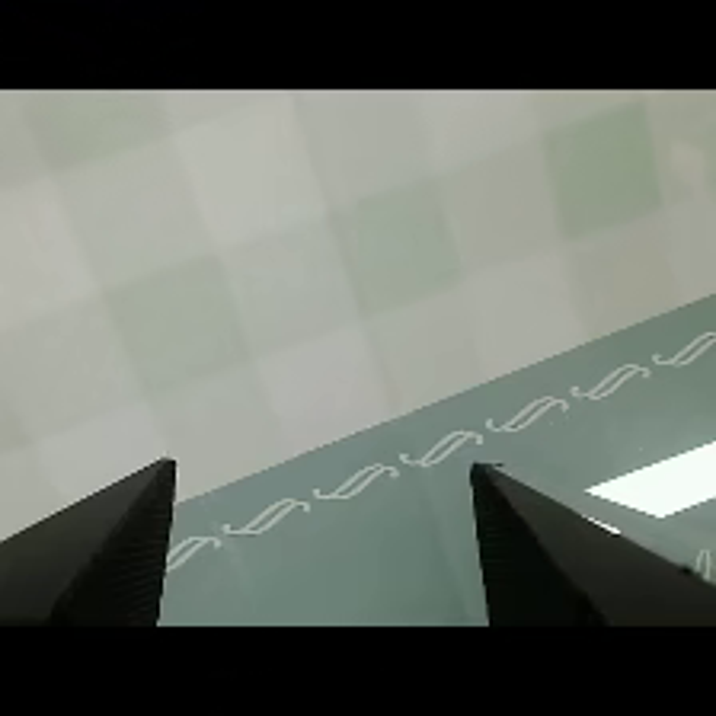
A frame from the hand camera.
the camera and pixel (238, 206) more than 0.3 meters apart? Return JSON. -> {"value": false}
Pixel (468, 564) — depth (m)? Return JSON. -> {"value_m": 0.305}
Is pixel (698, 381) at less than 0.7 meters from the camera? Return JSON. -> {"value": true}
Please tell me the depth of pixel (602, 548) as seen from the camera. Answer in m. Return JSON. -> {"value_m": 0.087}
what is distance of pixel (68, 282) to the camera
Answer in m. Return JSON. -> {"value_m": 0.248}
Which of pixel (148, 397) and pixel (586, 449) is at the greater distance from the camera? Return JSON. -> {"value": "pixel (586, 449)"}
